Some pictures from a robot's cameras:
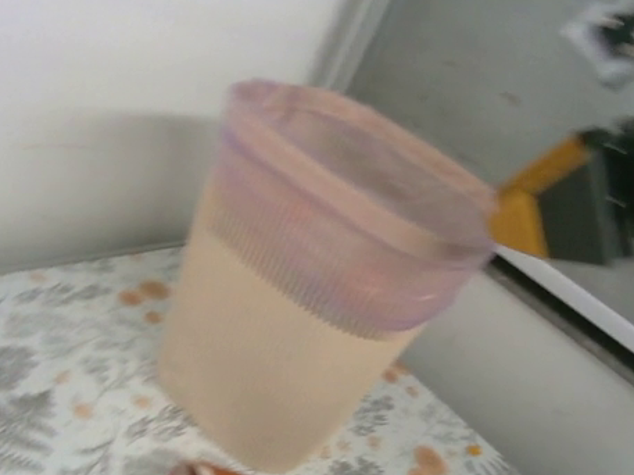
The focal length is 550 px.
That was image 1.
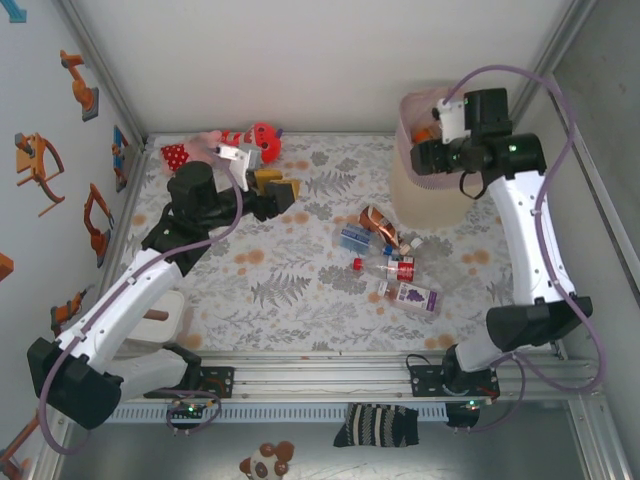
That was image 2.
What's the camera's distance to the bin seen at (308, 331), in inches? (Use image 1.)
16.9
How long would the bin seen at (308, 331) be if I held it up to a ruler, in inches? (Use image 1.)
14.4
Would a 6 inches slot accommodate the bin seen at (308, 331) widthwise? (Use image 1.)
No
